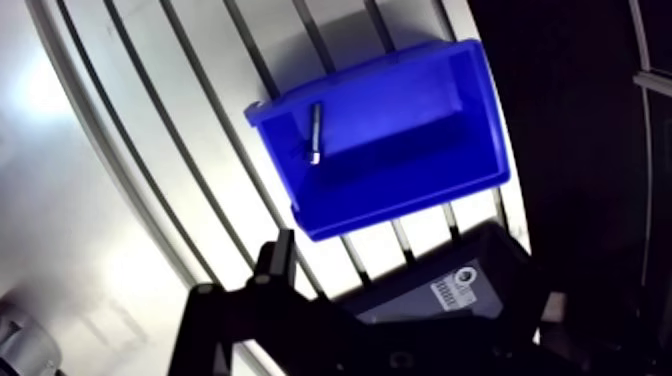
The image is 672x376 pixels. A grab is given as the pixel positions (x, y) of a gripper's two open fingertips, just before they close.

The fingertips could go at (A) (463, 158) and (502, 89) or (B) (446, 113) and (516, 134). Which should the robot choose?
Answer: B

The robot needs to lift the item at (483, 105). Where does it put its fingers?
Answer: [[368, 52], [376, 82]]

